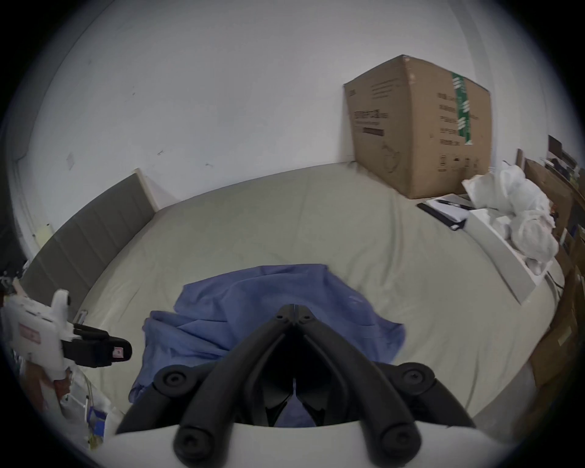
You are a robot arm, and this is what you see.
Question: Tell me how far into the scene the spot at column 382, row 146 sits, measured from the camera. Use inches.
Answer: 23.8 inches

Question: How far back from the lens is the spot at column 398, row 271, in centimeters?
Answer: 29.7 centimeters

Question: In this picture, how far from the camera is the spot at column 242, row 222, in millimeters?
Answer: 576 millimeters

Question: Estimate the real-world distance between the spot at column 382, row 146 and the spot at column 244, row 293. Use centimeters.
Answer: 73.4 centimeters

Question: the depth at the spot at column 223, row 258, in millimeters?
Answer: 435 millimeters

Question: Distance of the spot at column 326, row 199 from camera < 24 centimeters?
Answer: nope

